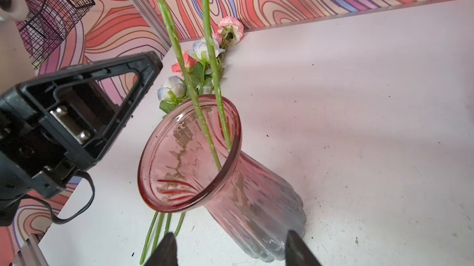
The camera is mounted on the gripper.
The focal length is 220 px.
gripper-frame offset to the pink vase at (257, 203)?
Move the gripper 3.2 centimetres right, 7.7 centimetres down and 9.2 centimetres forward.

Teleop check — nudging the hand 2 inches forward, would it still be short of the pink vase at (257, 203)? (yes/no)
Yes.

